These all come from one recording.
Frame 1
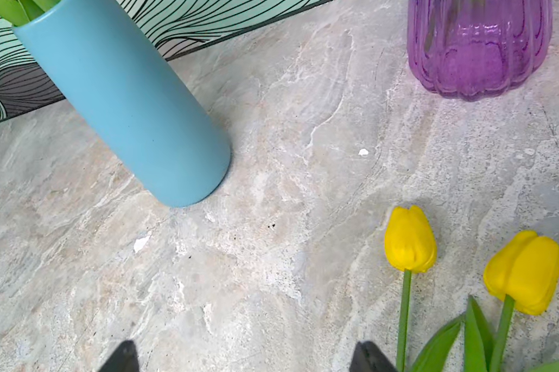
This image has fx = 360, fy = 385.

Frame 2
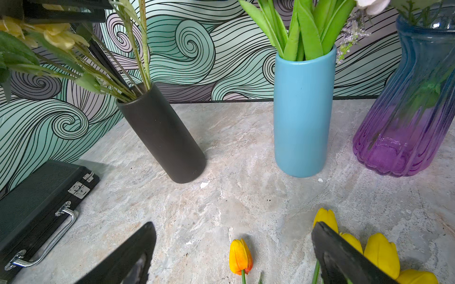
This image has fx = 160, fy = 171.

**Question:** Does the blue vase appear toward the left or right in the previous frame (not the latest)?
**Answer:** left

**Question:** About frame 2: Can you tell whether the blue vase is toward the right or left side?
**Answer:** right

